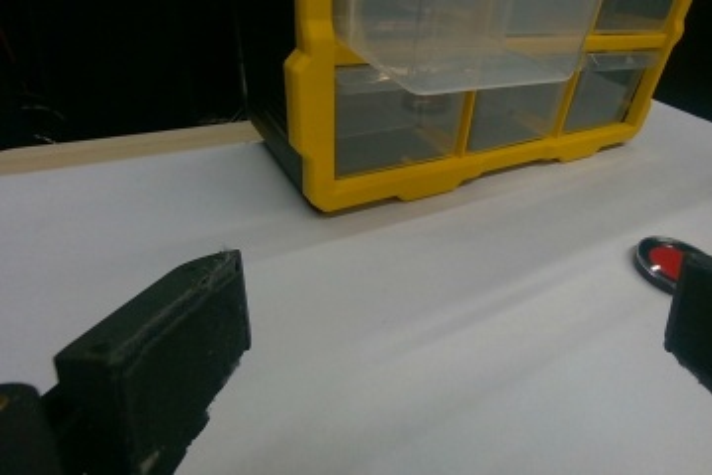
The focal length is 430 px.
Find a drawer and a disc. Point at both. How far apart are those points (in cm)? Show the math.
Drawer: at (465, 46), depth ≈ 20.7 cm
Disc: at (661, 262), depth ≈ 30.9 cm
Gap across the image ≈ 18.8 cm
Depth gap = 30.9 − 20.7 = 10.2 cm
Distance = √(gap across the image² + depth gap²) = √(18.8² + 10.2²) = 21.4 cm
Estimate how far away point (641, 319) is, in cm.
27.5
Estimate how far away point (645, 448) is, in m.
0.206
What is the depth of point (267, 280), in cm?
26.5
